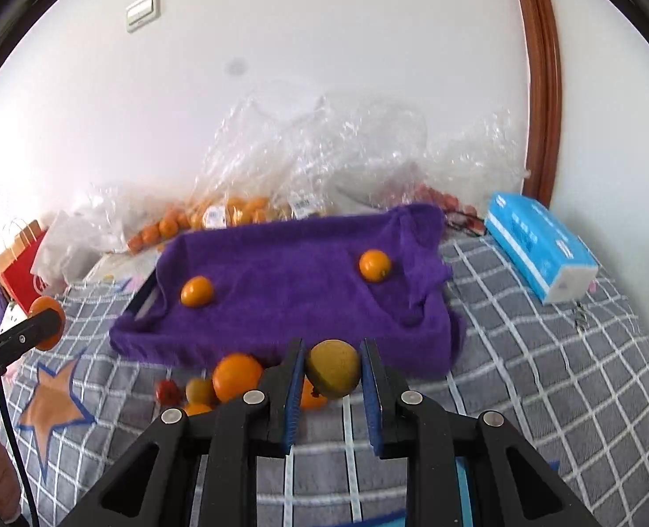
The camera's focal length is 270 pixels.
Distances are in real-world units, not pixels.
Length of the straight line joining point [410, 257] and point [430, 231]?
9 centimetres
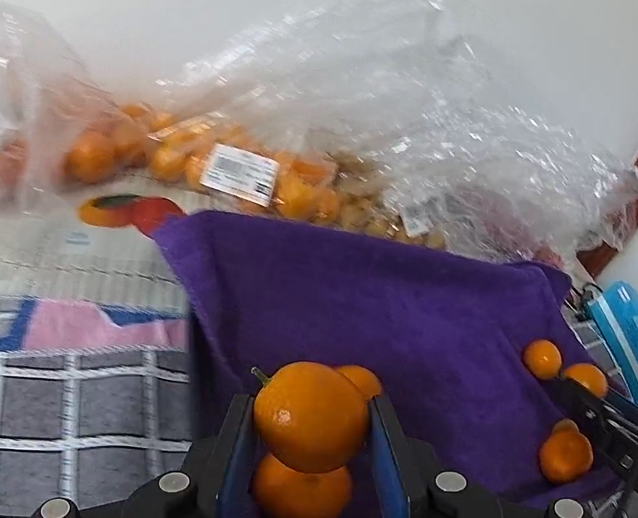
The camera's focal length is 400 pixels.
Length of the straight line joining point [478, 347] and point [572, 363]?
10 centimetres
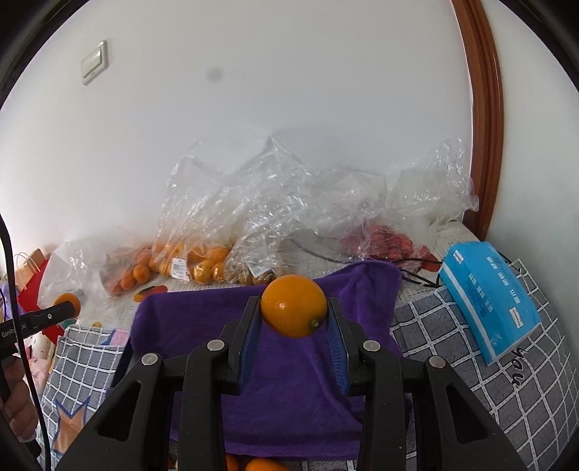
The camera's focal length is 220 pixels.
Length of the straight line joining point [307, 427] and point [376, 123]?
45 centimetres
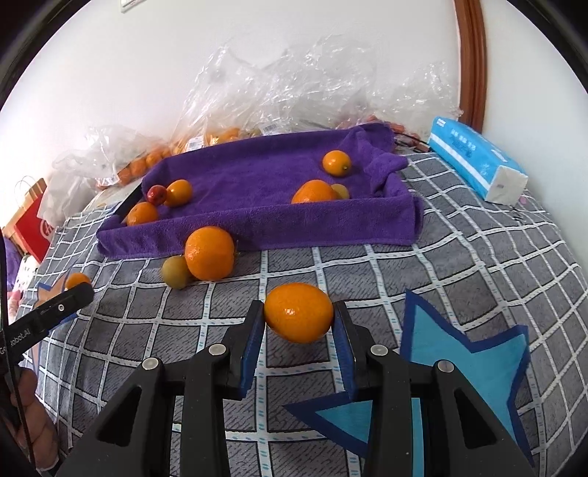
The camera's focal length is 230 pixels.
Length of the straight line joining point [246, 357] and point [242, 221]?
12 centimetres
